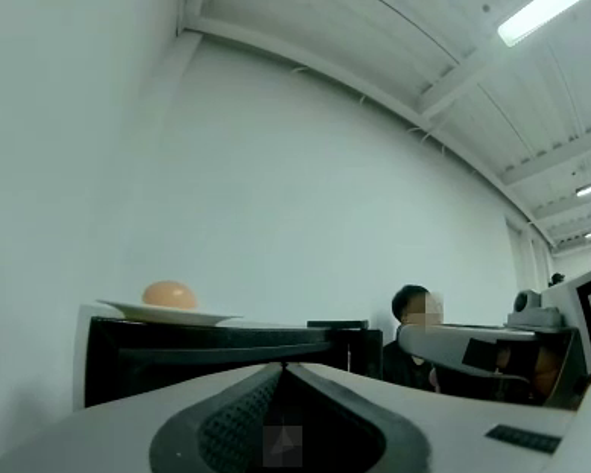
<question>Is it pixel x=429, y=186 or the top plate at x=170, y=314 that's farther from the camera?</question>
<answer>Pixel x=429, y=186</answer>
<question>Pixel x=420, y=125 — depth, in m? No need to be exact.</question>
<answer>1.76 m</answer>
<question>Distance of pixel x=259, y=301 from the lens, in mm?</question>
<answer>954 mm</answer>
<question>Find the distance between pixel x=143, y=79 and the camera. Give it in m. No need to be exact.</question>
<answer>0.86 m</answer>
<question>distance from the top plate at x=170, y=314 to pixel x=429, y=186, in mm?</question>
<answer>2018 mm</answer>
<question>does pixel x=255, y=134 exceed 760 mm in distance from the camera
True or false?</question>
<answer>True</answer>
